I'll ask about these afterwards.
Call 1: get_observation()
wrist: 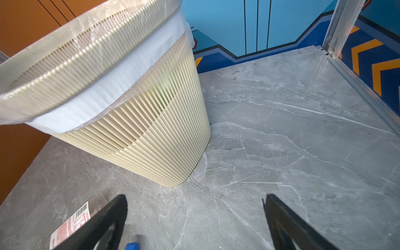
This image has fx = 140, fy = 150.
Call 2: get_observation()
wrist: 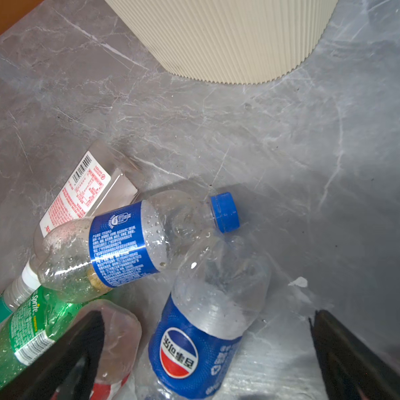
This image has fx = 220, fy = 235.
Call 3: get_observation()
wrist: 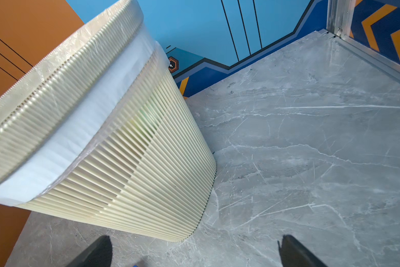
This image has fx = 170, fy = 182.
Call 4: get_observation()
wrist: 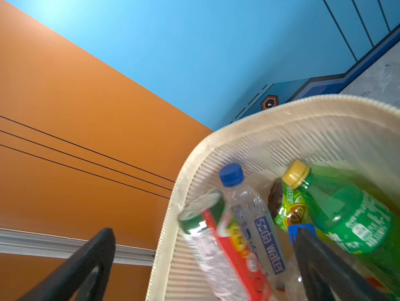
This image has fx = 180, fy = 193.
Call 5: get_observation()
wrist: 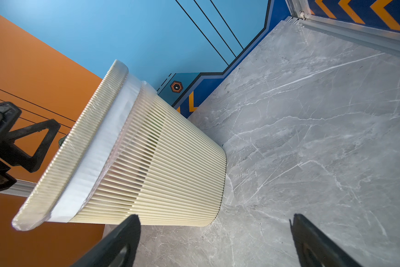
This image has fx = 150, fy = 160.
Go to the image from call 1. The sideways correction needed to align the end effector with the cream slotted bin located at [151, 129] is 2.2 inches to the left.
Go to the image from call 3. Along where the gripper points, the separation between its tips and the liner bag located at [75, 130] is 2.5 inches.
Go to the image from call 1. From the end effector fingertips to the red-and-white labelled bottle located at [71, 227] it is 14.9 inches.
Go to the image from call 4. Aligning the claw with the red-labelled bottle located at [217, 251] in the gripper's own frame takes 0.6 inches to the right and 3.8 inches down.
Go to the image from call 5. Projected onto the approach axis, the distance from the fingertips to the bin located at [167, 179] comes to 5.5 inches.
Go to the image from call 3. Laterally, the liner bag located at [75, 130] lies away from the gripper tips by 3.6 inches to the left.
